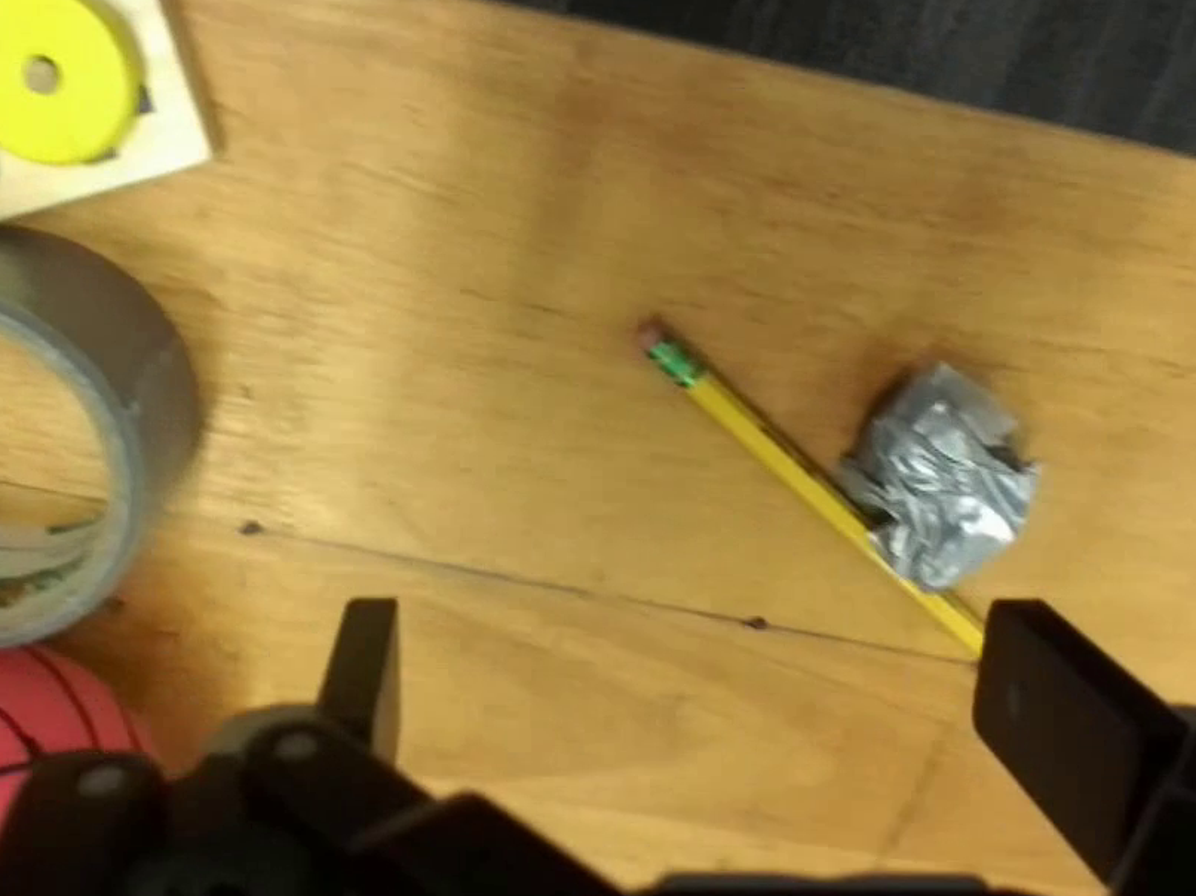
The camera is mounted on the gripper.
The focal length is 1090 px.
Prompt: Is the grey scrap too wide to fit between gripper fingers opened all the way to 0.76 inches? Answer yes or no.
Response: yes

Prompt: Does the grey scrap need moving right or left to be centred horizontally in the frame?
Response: left

